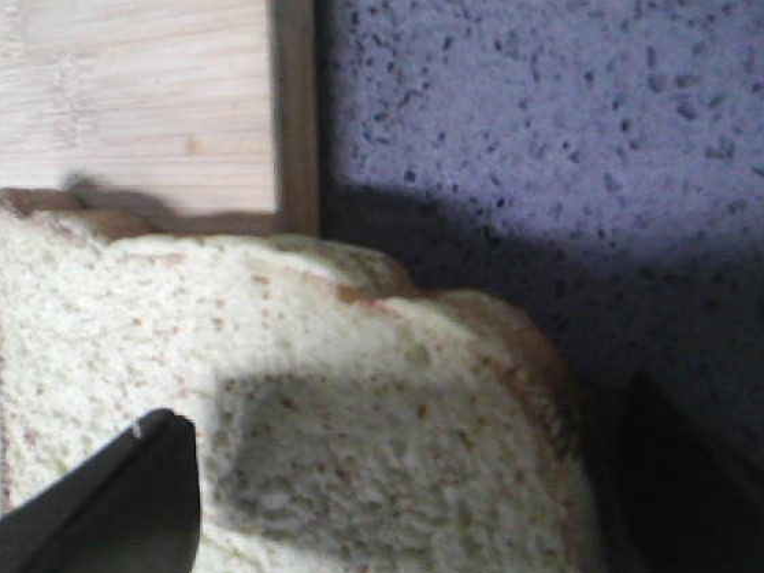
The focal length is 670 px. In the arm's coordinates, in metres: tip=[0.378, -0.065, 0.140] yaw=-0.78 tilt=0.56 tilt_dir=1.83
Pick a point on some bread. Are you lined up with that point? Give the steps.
Bread: pixel (390, 461)
Going straight down, the gripper lands at: (405, 453)
Error right in the image ≈ -0.001 m
Error up in the image ≈ -0.001 m
Image right, in the arm's axes = (cos(yaw), sin(yaw)) = (cos(-0.78), sin(-0.78)) = (0.711, -0.703)
Image up, in the arm's axes = (-sin(yaw), cos(yaw)) = (0.703, 0.711)
Move = error right × image right + error up × image up = -0.001 × (0.711, -0.703) + (-0.001) × (0.703, 0.711) = (-0.001, 0.000) m
New position = tip + move = (0.378, -0.065) + (-0.001, 0.000) = (0.377, -0.065) m
Length of the move = √((-0.001)² + 0.000²) = 0.001 m
Lined up (within 0.02 m)? 0.001 < 0.02, so yes
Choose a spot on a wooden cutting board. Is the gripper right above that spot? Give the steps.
Wooden cutting board: pixel (144, 81)
Going straight down, the gripper lands at: (405, 453)
Error right in the image ≈ -0.070 m
Error up in the image ≈ 0.073 m
Image right, in the arm's axes = (cos(yaw), sin(yaw)) = (cos(-0.78), sin(-0.78)) = (0.711, -0.703)
Image up, in the arm's axes = (-sin(yaw), cos(yaw)) = (0.703, 0.711)
Move = error right × image right + error up × image up = -0.070 × (0.711, -0.703) + 0.073 × (0.703, 0.711) = (0.002, 0.101) m
New position = tip + move = (0.378, -0.065) + (0.002, 0.101) = (0.380, 0.036) m
Length of the move = √(0.002² + 0.101²) = 0.101 m
Lined up (within 0.02 m)? 0.101 ≥ 0.02, so no
